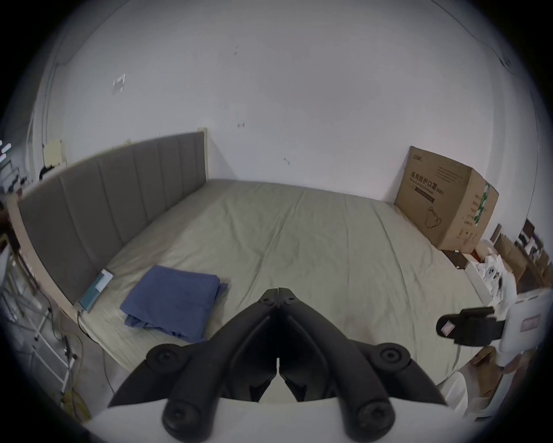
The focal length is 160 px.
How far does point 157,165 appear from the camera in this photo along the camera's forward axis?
594 mm

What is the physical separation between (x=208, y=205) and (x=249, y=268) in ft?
1.524

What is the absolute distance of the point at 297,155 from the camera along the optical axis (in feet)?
3.429

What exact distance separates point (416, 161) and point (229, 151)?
1.358 metres

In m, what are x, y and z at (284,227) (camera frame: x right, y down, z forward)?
(0.033, 0.022, 0.663)

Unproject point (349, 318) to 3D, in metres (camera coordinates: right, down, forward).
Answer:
(0.180, 0.240, 0.338)

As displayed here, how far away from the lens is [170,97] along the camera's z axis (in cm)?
84.0

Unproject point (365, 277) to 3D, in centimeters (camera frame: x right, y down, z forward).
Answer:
(28.4, 17.6, 45.4)

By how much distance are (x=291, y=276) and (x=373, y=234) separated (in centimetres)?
48.3

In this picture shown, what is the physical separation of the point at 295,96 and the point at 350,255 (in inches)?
38.39

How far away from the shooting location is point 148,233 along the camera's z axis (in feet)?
1.772

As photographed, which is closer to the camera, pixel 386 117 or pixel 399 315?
pixel 399 315

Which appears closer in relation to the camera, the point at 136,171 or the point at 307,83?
the point at 136,171

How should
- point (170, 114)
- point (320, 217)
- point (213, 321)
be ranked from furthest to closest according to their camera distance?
point (170, 114) > point (320, 217) > point (213, 321)

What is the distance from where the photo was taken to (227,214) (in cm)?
71.4

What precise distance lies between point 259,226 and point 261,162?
621 millimetres

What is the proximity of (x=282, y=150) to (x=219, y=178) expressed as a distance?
51.2 centimetres

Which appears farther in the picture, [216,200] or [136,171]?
[216,200]

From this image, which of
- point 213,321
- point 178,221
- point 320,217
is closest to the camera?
point 213,321

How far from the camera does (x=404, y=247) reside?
0.605 m

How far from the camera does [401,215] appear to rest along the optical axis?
36.39 inches

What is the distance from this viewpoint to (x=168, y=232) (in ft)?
1.832

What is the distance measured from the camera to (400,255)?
55.1cm
